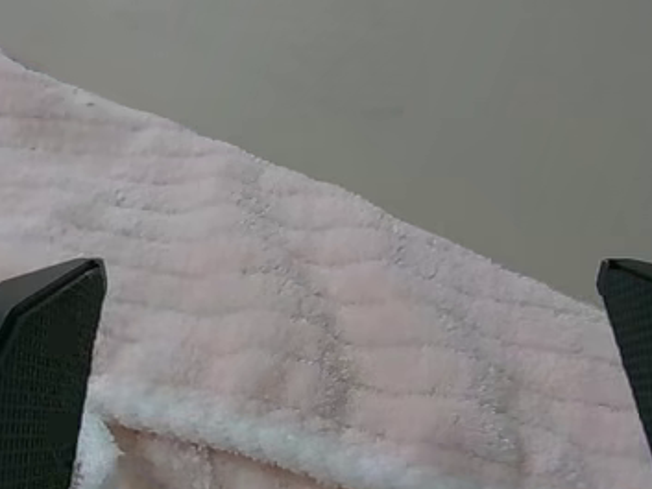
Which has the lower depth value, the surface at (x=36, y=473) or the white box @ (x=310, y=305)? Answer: No white box in this image
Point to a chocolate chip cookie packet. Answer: Not in view
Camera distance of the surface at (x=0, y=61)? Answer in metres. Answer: 0.260 m
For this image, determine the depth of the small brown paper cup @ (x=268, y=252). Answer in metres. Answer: No small brown paper cup in this image
